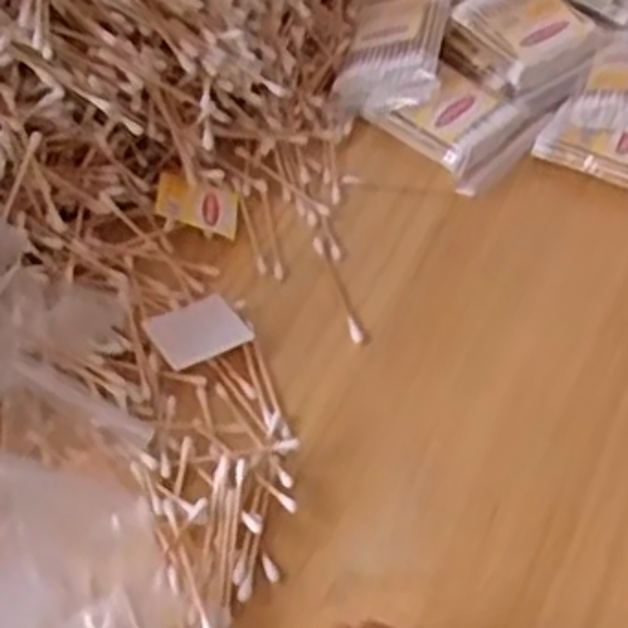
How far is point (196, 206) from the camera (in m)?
0.55
